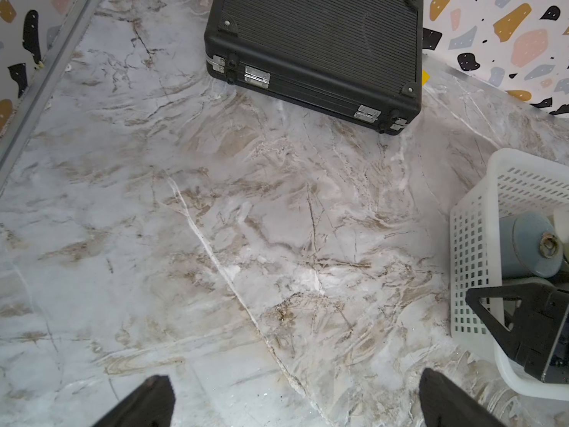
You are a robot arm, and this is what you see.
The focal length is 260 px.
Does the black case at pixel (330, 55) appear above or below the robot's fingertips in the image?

The black case at pixel (330, 55) appears above the robot's fingertips in the image.

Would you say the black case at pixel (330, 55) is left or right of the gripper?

Relative to the gripper, the black case at pixel (330, 55) is on the right.

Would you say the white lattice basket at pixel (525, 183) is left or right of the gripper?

Relative to the gripper, the white lattice basket at pixel (525, 183) is on the right.

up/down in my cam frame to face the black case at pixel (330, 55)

To line up on the black case at pixel (330, 55), the camera view shows the gripper should go up.

